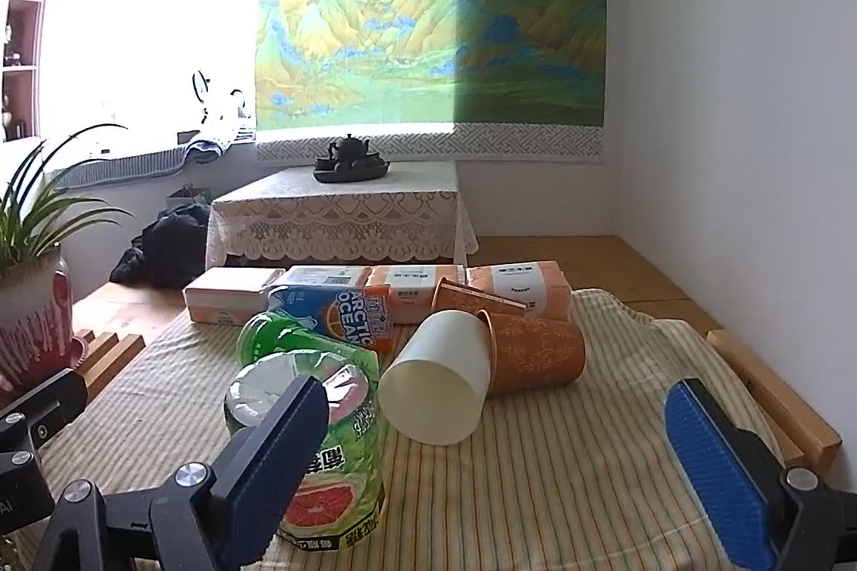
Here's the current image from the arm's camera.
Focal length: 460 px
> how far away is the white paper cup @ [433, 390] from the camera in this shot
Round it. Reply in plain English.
Looks like 30 cm.
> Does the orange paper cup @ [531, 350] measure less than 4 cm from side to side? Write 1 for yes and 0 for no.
0
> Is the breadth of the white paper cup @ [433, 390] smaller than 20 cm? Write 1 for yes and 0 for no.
1
